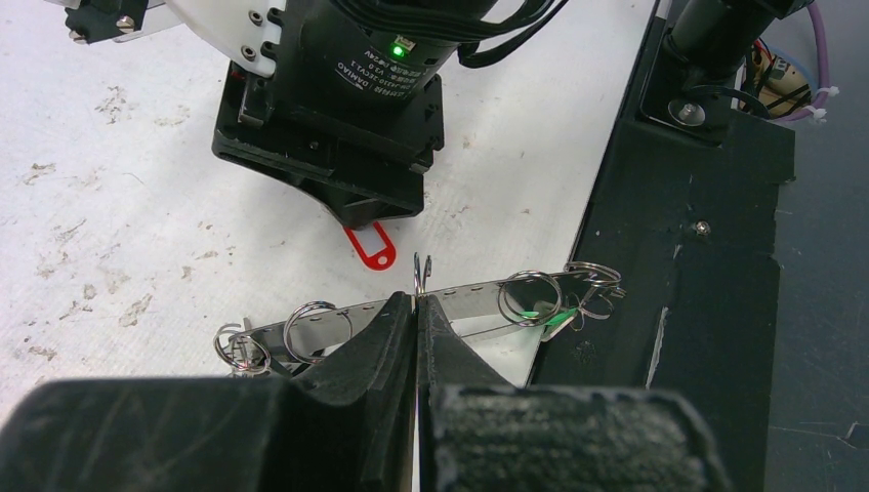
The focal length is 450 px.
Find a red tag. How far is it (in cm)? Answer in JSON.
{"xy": [372, 243], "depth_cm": 29.1}
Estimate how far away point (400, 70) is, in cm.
17.0
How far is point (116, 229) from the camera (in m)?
0.283
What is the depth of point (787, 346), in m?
0.277
